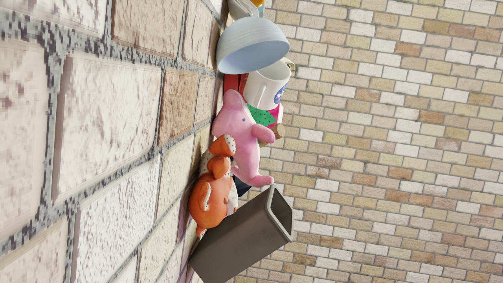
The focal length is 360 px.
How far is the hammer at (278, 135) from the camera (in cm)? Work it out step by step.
Opposite edges: (232, 166), (284, 127)
True span across the view ≈ 17.5 cm
Apparent span = sqrt((284 - 232)^2 + (166 - 127)^2) = 65 px
Depth = focal length * true span / apparent span = 360 * 17.5 / 65 = 96.9 cm
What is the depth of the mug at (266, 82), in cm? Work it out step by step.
Opposite edges: (280, 60), (259, 109)
True span across the view ≈ 12.4 cm
Apparent span = sqrt((280 - 259)^2 + (109 - 60)^2) = 53 px
Depth = focal length * true span / apparent span = 360 * 12.4 / 53 = 84.2 cm
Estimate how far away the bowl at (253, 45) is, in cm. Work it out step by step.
Opposite edges: (217, 45), (290, 45)
True span across the view ≈ 14.7 cm
Apparent span = 290 - 217 = 73 px
Depth = focal length * true span / apparent span = 360 * 14.7 / 73 = 72.5 cm
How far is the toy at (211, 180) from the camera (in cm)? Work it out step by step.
Opposite edges: (227, 134), (198, 236)
True span across the view ≈ 20.6 cm
Apparent span = sqrt((227 - 198)^2 + (236 - 134)^2) = 106 px
Depth = focal length * true span / apparent span = 360 * 20.6 / 106 = 70.0 cm
